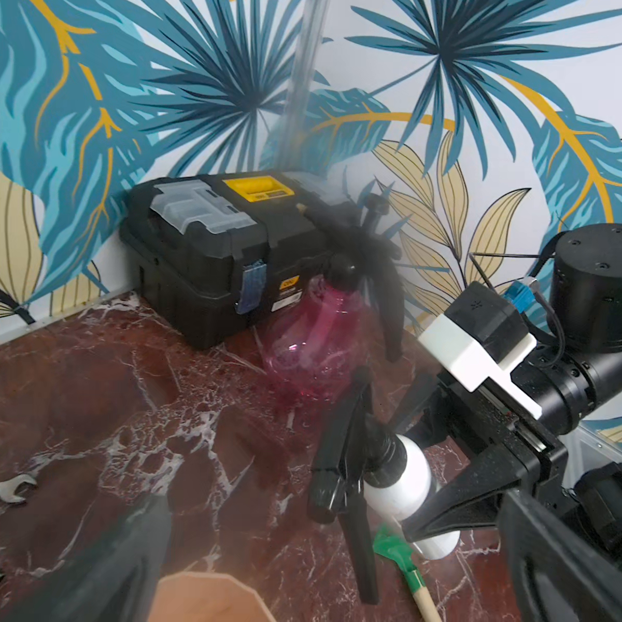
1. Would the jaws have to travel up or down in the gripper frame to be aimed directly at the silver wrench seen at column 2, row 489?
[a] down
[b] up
[a]
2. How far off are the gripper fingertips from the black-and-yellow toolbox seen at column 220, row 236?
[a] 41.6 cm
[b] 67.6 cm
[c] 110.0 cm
[a]
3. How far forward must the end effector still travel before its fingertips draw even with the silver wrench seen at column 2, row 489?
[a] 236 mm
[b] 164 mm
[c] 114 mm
[b]
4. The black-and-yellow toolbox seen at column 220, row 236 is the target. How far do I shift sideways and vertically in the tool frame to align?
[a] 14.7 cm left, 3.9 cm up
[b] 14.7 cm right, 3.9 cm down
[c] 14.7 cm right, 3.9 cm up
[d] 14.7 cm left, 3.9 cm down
[d]
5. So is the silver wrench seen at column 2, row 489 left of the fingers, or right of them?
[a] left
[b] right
[a]
